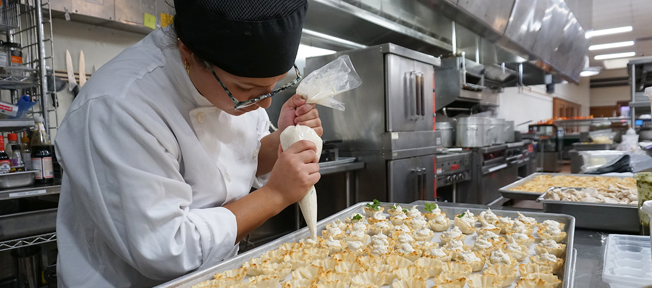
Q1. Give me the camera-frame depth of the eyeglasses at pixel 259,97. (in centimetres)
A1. 88.9 cm

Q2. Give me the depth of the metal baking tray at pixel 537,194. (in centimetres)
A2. 155.3 cm

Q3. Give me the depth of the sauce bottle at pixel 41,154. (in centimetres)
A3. 166.2 cm

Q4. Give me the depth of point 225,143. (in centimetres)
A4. 102.9 cm

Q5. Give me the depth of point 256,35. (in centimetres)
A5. 80.0 cm

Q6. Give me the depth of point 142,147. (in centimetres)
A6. 81.2 cm

